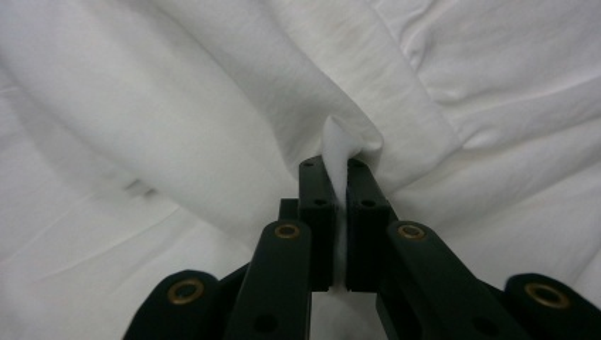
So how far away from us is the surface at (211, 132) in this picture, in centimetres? 14.3 cm
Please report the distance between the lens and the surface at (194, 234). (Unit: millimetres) 138 mm
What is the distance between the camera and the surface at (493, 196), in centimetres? 12.1 cm
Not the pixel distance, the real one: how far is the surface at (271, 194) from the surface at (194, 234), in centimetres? 3.9 cm
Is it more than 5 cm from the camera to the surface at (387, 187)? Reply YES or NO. YES
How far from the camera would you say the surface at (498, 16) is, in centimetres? 16.3 cm
